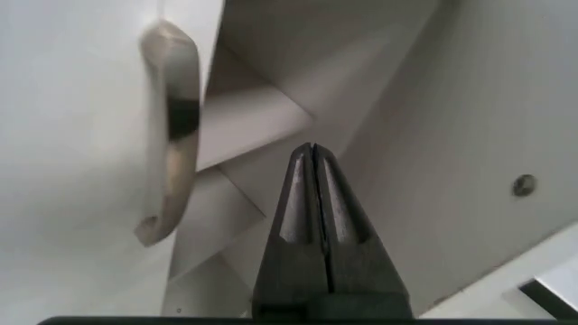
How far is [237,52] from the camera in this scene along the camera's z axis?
0.388 m

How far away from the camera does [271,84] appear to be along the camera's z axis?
1.172ft

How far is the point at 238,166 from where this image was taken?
0.413 metres
